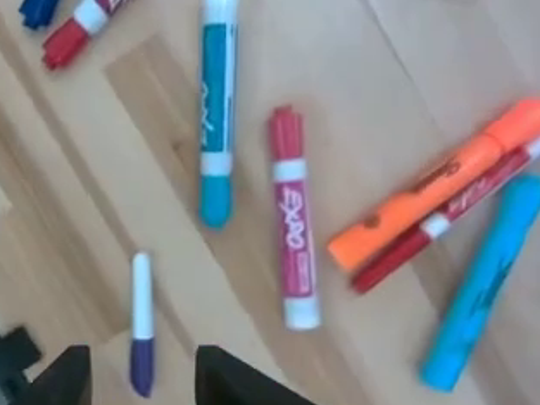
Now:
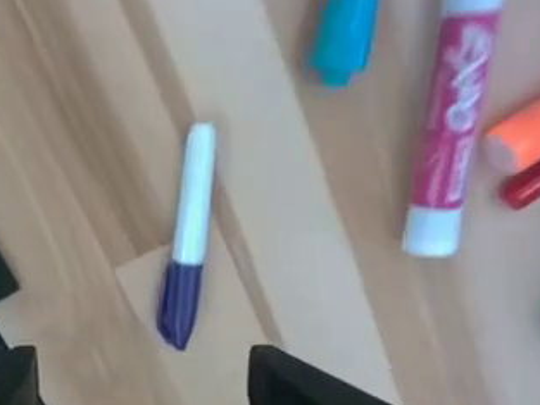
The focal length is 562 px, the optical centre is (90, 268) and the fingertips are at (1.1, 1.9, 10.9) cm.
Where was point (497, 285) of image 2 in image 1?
[369, 348]
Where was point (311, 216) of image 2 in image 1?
[223, 307]
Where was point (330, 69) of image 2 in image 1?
[209, 219]
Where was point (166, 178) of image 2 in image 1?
[125, 287]
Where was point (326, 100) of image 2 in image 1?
[217, 235]
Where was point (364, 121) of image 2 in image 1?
[247, 246]
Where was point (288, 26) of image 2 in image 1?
[188, 194]
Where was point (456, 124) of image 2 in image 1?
[293, 244]
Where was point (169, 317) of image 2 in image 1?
[136, 375]
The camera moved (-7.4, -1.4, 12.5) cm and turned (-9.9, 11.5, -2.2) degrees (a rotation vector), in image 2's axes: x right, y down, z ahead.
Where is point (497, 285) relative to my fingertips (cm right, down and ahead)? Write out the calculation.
Same point in image 1: (369, 348)
Lens distortion: small
Without the rotation = (369, 348) rotated by (9.9, -11.5, 2.2) degrees = (236, 256)
Shift in x = 236 - 497 = -261 px
Pixels from centre = 236 - 90 = 146 px
Depth = (focal length * move right - pixels from centre * move ahead) / shift = (562 * (-7.4) - 146 * 12.5) / (-261) = (-4158.8 - 1825) / (-261) = -5983.8 / (-261) = 22.9 cm
Right of the camera ≈ 16.8 cm
Down from the camera ≈ 0.7 cm
Offset = (right, down, depth) - fingertips = (16.8, 0.7, 22.9) - (1.1, 1.9, 10.9) = (15.7, -1.2, 12.0) cm
Between the fingers? no
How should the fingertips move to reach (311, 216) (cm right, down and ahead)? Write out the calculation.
Same point in image 1: (223, 307)
Lens distortion: small
Without the rotation = (223, 307) rotated by (9.9, -11.5, 2.2) degrees = (108, 212)
Shift in x = 108 - 311 = -203 px
Pixels from centre = 108 - 90 = 18 px
Depth = (focal length * move right - pixels from centre * move ahead) / shift = (562 * (-7.4) - 18 * 12.5) / (-203) = (-4158.8 - 225) / (-203) = -4383.8 / (-203) = 21.6 cm
Right of the camera = (x - centre x) * depth / focal length = (311 - 90) * 21.6 / 562 = 8.5 cm
Down from the camera = (y - centre y) * depth / focal length = (216 - 268) * 21.6 / 562 = -2.0 cm
Offset = (right, down, depth) - fingertips = (8.5, -2.0, 21.6) - (1.1, 1.9, 10.9) = (7.4, -3.9, 10.7) cm
Between the fingers? no
